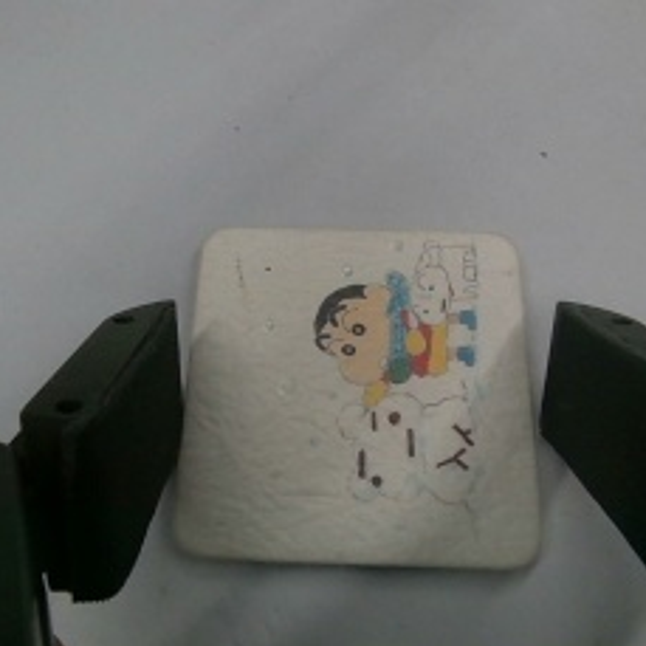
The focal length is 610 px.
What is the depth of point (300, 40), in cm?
13.5
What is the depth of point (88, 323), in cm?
11.5
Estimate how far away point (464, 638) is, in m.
0.098
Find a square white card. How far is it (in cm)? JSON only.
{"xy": [356, 449], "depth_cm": 10.3}
